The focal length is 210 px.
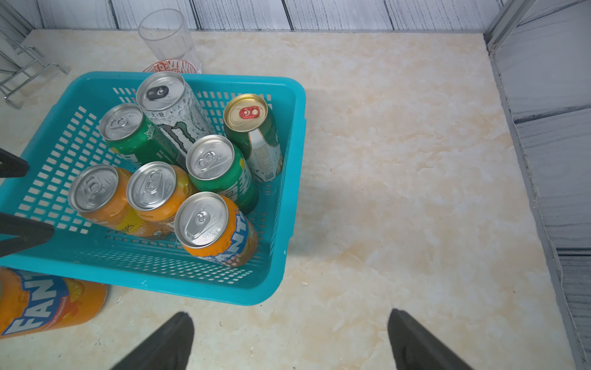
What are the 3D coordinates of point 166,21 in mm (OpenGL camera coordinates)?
(-236, 307, -391)

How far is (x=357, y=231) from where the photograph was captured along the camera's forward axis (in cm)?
29.9

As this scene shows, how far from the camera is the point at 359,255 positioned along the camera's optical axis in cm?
28.7

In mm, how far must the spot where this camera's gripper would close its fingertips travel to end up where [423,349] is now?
51

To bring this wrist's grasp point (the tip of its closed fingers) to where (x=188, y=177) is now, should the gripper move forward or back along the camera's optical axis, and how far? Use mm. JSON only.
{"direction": "forward", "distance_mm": 135}

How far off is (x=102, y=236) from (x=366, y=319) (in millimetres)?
403

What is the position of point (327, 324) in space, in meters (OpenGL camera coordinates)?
(0.045, -0.152, -0.262)

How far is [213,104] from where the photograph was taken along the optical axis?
31.2cm

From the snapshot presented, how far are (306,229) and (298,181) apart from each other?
107 millimetres

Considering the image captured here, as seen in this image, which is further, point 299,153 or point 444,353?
point 299,153

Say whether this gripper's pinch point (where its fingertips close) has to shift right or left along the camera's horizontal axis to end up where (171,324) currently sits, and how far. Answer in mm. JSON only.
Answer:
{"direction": "left", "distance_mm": 47}

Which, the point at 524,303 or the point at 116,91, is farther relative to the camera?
the point at 116,91

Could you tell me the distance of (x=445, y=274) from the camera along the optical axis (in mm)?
271

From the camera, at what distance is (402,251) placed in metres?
0.285

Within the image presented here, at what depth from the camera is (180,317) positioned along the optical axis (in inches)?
3.51

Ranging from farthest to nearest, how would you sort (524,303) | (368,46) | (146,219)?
(368,46)
(524,303)
(146,219)

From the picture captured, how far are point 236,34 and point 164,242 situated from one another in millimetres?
446

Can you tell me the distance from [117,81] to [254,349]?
0.401 metres

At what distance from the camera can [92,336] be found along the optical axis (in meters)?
0.282

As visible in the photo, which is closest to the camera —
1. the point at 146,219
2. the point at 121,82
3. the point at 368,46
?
the point at 146,219

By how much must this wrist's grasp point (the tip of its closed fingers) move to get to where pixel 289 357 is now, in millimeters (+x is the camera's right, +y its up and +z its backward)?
(-3, -135, -159)

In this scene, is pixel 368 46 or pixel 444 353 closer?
pixel 444 353

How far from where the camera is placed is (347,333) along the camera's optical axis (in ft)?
0.844

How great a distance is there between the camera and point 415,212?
30.1cm

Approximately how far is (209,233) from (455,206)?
33.3 cm

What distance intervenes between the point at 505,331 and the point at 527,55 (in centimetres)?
43.3

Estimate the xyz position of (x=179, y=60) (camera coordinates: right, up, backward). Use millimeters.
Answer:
(-205, 229, -378)
